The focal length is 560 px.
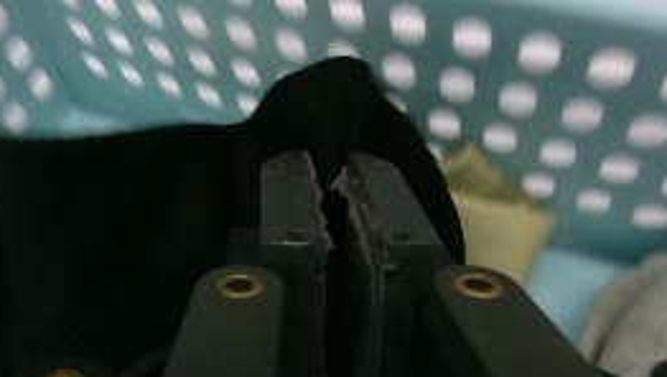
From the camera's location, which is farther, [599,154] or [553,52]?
[599,154]

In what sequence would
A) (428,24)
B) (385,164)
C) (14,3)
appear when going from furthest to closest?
(14,3) > (428,24) > (385,164)

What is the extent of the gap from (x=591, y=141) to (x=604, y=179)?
0.050 feet

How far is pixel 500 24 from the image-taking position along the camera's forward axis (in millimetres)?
125

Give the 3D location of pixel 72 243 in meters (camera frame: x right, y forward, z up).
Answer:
(-0.069, 0.141, -0.015)

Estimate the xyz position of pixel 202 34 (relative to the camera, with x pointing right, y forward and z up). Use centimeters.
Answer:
(-3.8, 15.6, 4.5)

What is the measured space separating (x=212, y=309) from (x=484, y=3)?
9.1 centimetres

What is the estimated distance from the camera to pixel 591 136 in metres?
0.143

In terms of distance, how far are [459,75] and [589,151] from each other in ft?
0.129

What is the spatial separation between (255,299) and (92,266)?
0.083 metres

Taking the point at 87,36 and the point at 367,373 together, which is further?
the point at 87,36

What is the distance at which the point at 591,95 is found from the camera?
5.24 inches

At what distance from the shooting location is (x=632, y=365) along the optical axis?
0.133 metres

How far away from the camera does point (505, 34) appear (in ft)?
0.415

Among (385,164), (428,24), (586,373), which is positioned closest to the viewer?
(586,373)

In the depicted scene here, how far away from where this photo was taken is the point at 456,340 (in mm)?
64

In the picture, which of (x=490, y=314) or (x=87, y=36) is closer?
(x=490, y=314)

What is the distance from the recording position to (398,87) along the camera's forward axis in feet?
0.490

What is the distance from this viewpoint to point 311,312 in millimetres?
80

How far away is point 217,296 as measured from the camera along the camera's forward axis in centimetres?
6.8

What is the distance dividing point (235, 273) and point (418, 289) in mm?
26

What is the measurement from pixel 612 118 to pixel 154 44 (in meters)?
0.128

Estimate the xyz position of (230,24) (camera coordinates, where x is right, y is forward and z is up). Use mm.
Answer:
(-29, 149, 46)
